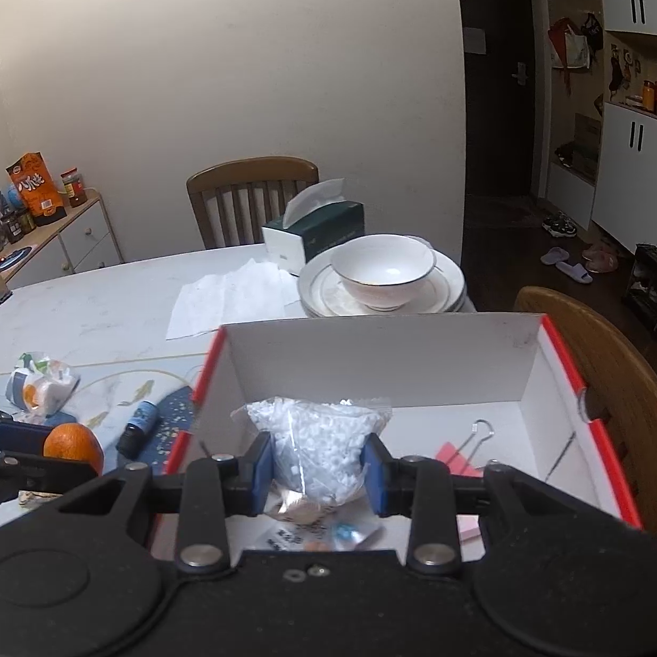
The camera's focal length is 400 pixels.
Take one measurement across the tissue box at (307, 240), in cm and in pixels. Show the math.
Real size ≈ 16.0 cm
Edge pixels: (268, 251), (364, 225)
Size in pixels = √((364 - 268)² + (251 - 225)²) = 99 px
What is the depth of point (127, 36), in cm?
85.4
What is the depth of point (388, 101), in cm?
104.9
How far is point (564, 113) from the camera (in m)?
2.018
